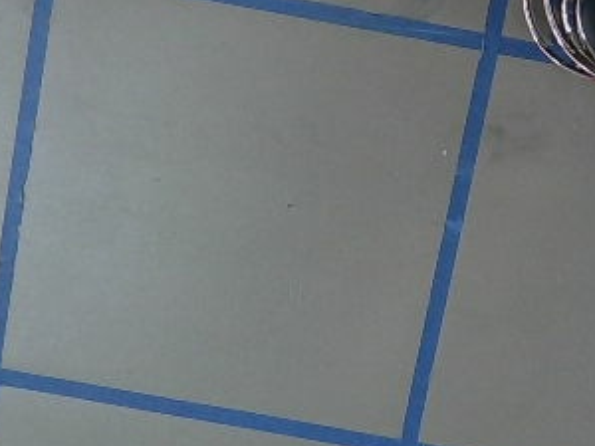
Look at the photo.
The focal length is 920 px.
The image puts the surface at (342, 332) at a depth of 53.2 centimetres.
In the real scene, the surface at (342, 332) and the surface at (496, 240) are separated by 10.3 centimetres, point to point.
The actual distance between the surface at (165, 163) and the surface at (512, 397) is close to 23.9 centimetres.
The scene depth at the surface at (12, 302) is 54.8 centimetres.
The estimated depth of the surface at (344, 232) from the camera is 51.9 centimetres.
